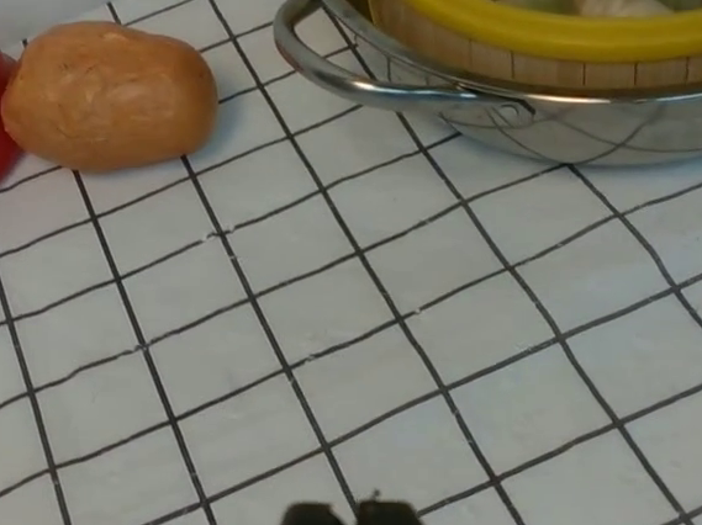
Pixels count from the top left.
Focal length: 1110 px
Question: Let me know the depth of the steamer at <627, 25>. (in cm)
Answer: ~39.2 centimeters

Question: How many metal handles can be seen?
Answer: One metal handle can be seen.

Question: Let me know whether the brown potato at <107, 96> exceeds 10 centimeters in width. (yes/no)
Answer: No

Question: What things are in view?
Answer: In view are a brown potato-like object, part of something red, a metal pot holding a yellow-rimmed basket, a white cloth with a black grid, and the dark tips of a gripper.

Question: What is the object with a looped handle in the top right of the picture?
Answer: A shiny metal pot

